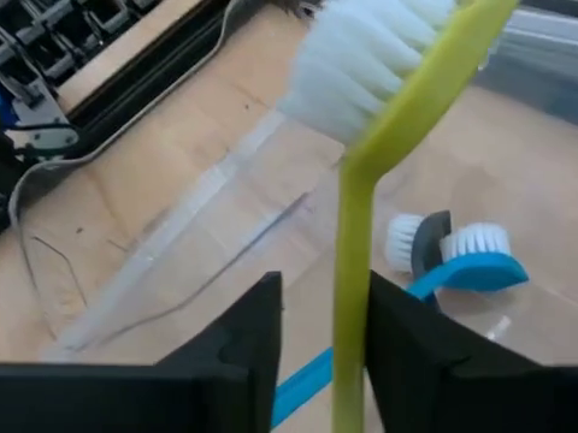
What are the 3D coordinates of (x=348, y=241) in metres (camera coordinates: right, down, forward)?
(0.013, 0.005, 0.086)

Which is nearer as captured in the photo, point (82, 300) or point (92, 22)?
point (82, 300)

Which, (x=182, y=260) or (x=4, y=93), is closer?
(x=182, y=260)

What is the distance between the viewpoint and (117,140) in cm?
43.4

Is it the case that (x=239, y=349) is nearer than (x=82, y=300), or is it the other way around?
(x=239, y=349)

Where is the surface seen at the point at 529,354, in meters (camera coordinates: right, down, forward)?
(0.129, 0.074, 0.212)

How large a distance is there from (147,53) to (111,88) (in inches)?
2.42

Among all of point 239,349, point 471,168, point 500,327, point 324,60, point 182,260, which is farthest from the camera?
point 182,260

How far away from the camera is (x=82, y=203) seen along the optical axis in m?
0.400

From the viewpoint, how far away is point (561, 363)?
205 millimetres

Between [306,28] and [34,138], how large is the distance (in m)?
0.327

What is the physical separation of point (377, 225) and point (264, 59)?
0.241m

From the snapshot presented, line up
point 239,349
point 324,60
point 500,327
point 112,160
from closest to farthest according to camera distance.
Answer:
1. point 239,349
2. point 324,60
3. point 500,327
4. point 112,160

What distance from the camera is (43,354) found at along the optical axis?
0.320m

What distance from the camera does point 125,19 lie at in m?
1.769

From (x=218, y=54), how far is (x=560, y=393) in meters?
0.474

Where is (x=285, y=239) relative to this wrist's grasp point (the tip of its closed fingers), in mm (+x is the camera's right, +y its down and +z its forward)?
(-10, -1, 189)

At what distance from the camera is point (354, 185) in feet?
0.277

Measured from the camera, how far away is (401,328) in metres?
0.073

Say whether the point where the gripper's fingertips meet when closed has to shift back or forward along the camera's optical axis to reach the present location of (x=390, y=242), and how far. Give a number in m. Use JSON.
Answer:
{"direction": "forward", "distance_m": 0.132}

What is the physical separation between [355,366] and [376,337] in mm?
11

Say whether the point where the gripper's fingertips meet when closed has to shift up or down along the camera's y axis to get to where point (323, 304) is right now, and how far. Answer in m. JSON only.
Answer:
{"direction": "down", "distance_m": 0.041}

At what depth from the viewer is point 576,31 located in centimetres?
25.7

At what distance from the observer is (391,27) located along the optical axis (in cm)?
8.1

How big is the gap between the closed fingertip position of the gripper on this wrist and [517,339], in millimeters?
168

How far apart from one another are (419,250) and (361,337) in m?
0.143

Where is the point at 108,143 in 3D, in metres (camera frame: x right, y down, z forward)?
(-0.204, -0.083, 0.435)
